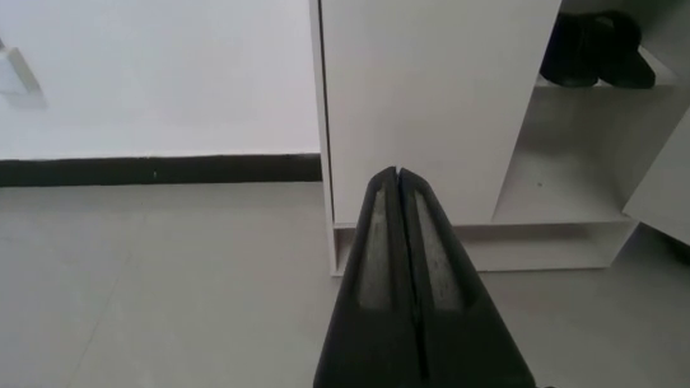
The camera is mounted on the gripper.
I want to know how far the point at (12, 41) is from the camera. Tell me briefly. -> Roughly 0.751m from the viewpoint.
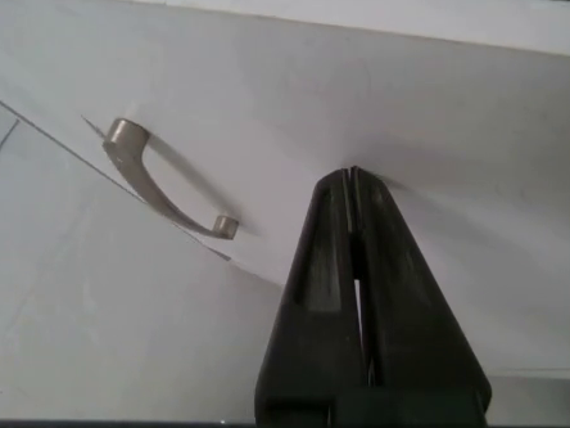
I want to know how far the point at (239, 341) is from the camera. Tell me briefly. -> Roughly 0.885m from the viewpoint.
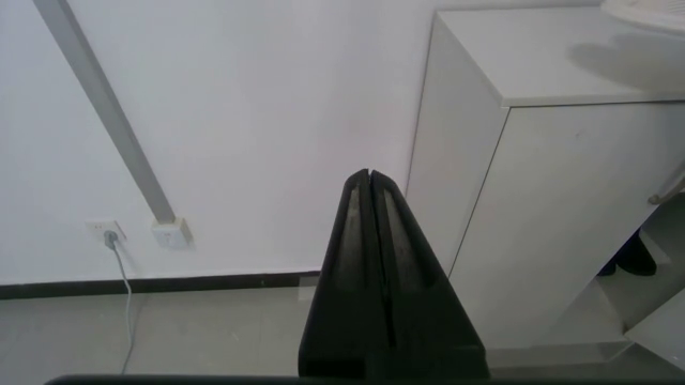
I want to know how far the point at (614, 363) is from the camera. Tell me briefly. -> Roughly 0.922m from the viewpoint.
